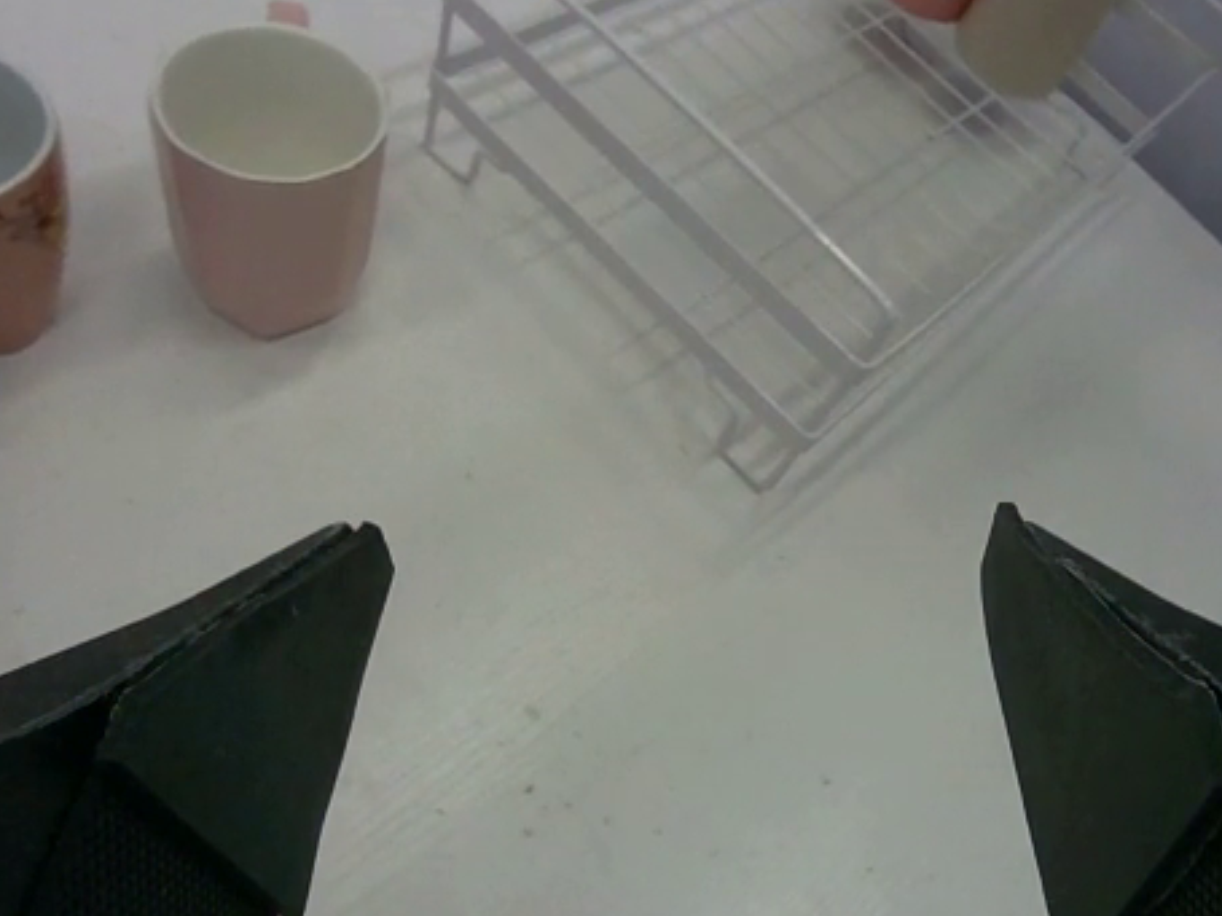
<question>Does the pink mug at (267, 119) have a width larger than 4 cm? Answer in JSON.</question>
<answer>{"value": true}</answer>
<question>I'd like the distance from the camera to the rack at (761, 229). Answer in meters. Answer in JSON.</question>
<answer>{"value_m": 0.593}</answer>
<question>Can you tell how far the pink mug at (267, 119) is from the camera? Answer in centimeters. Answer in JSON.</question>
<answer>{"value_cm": 41.7}</answer>
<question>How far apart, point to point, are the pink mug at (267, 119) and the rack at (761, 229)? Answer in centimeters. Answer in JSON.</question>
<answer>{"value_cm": 26.9}</answer>
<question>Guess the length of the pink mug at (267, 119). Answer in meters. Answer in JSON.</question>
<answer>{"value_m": 0.120}</answer>
